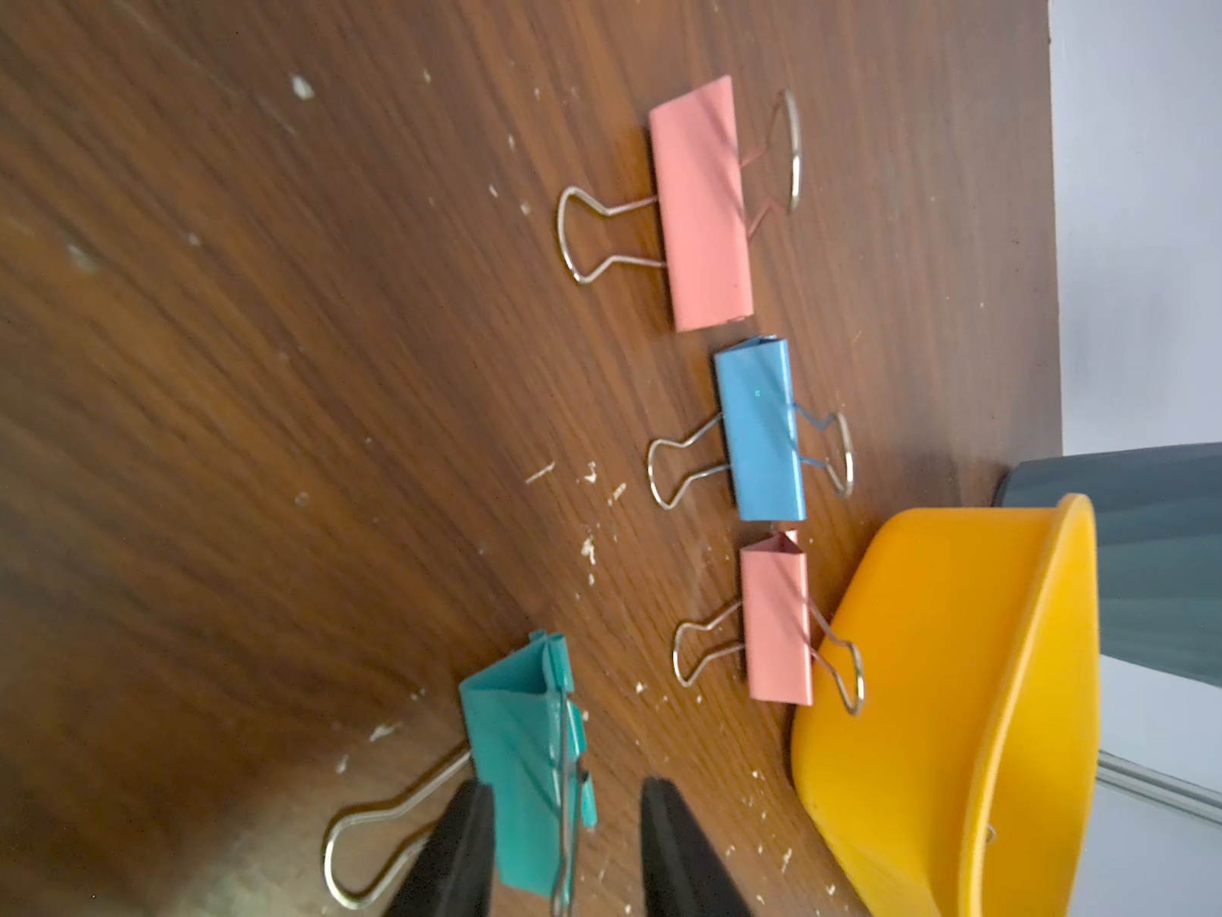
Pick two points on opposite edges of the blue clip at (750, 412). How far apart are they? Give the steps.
Real size ≈ 5.3 cm
Edges: (750, 339), (750, 520)
Apparent size = 520 - 339 = 181 px
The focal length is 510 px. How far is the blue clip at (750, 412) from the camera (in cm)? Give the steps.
Distance from the camera = focal length × real size / apparent size = 510 × 5.3 / 181 = 14.9 cm
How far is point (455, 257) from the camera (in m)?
0.107
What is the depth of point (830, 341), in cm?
20.4
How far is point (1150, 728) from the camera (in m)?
0.589
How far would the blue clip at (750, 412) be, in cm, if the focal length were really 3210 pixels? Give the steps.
Distance from the camera = focal length × real size / apparent size = 3210 × 5.3 / 181 = 94.0 cm
